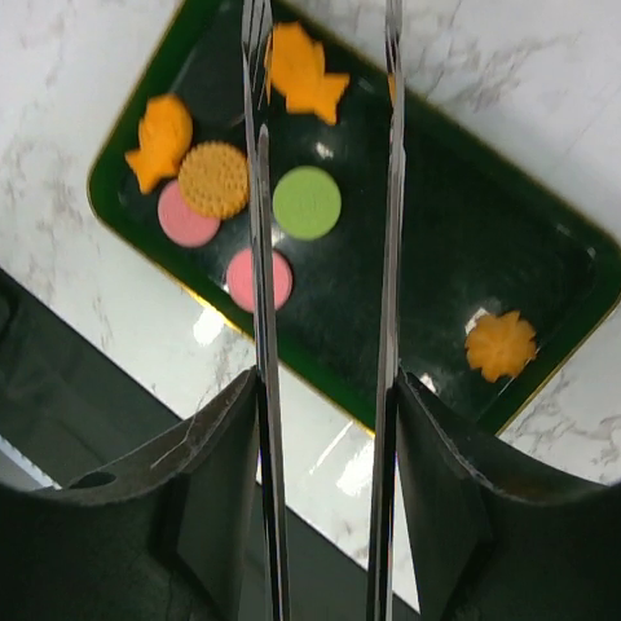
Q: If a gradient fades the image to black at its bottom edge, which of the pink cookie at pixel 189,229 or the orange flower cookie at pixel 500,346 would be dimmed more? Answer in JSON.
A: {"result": "the orange flower cookie"}
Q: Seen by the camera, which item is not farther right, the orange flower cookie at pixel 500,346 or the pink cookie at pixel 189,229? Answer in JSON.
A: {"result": "the pink cookie"}
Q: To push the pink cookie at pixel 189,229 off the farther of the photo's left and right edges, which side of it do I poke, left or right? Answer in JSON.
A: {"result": "left"}
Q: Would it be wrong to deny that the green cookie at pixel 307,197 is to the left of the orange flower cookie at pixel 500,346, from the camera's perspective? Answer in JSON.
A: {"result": "yes"}
